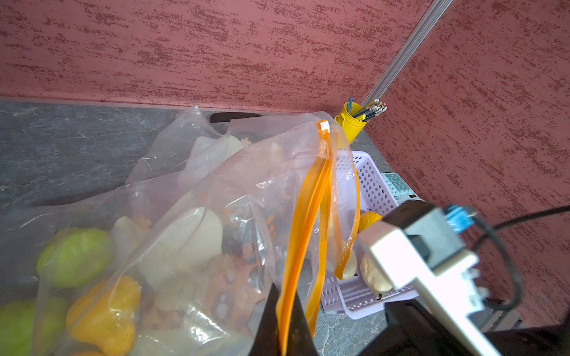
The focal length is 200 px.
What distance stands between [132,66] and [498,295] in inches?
43.70

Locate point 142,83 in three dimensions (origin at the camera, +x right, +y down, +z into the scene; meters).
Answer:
(-0.346, -0.217, 0.494)

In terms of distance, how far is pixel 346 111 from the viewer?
2.016 feet

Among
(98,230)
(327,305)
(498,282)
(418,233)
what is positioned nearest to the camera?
(418,233)

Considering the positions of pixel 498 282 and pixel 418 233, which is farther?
pixel 498 282

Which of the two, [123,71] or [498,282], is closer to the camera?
[123,71]

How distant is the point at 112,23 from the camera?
15.42 inches

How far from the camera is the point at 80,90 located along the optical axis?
1.517 ft

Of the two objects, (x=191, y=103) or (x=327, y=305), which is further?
(x=191, y=103)

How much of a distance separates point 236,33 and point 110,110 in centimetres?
34.0

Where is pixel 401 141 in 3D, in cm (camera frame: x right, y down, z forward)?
(45.5, -12.8, 76.6)

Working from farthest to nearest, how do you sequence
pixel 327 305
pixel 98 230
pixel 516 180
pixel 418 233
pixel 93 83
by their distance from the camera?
pixel 516 180
pixel 93 83
pixel 327 305
pixel 98 230
pixel 418 233

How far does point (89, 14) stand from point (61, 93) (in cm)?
19.3

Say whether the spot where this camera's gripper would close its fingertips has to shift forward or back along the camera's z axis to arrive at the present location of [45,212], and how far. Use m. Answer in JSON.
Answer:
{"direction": "forward", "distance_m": 0.221}

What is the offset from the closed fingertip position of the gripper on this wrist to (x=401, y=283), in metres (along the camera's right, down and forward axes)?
(0.066, 0.005, 0.016)

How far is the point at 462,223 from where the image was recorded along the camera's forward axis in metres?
0.121

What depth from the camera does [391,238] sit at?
112 millimetres

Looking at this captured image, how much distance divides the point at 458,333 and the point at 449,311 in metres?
0.015

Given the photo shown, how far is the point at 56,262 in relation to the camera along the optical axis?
0.857ft

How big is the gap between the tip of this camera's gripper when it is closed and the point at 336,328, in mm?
360

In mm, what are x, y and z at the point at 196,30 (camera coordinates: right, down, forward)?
(-194, -307, 446)

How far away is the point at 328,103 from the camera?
2.555 feet

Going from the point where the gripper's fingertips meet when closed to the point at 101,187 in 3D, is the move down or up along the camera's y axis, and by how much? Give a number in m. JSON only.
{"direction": "up", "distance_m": 0.032}

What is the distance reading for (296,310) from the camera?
0.074 metres

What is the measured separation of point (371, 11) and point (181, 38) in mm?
508

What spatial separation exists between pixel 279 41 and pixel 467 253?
0.575 m

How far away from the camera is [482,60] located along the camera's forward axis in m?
0.554
